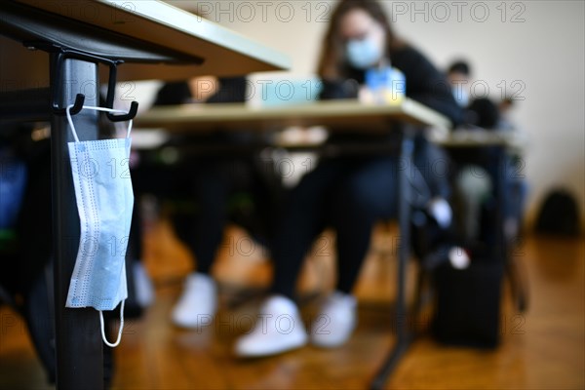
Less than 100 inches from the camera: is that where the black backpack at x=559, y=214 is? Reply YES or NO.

NO.

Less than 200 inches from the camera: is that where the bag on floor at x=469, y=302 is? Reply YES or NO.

YES.

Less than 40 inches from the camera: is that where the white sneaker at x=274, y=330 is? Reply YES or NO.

NO.

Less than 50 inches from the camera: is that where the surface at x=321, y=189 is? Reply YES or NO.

NO.

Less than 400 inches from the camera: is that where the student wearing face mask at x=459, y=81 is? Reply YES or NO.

YES.

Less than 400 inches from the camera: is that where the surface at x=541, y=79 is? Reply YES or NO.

YES.

